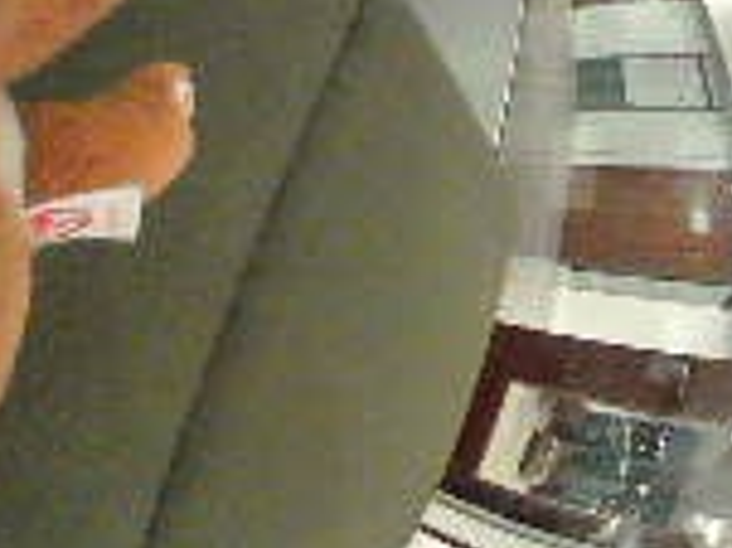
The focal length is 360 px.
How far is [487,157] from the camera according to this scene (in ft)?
1.76

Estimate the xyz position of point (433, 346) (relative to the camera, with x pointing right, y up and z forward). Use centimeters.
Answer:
(8.9, -9.6, 47.9)

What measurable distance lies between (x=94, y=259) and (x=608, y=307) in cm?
179.5

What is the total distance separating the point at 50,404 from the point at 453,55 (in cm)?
290.1

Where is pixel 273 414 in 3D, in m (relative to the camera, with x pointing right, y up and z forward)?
(-0.069, -0.111, 0.274)

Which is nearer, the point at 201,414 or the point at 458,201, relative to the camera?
the point at 201,414

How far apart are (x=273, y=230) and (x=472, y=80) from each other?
8.087 feet

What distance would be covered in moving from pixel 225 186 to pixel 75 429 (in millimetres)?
166

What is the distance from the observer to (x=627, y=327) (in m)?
1.39

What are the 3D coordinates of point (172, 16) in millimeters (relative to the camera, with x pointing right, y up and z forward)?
(-106, 138, 151)

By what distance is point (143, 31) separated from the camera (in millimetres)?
141

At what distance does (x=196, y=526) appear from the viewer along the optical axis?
0.759 feet

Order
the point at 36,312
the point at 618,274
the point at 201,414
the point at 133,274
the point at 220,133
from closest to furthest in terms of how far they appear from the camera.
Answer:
the point at 36,312
the point at 133,274
the point at 220,133
the point at 201,414
the point at 618,274

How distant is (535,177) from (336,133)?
6.552 ft

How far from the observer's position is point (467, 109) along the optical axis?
460mm

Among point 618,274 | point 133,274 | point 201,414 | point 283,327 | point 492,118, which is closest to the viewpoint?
point 133,274

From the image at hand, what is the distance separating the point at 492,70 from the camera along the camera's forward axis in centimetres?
214.9

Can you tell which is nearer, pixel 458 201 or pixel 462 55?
pixel 458 201

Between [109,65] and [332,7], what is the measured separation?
0.615 ft

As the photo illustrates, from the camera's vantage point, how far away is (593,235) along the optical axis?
69.72 inches

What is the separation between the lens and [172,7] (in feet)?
0.49

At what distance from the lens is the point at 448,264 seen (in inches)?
18.55

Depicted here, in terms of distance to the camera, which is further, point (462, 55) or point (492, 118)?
point (462, 55)
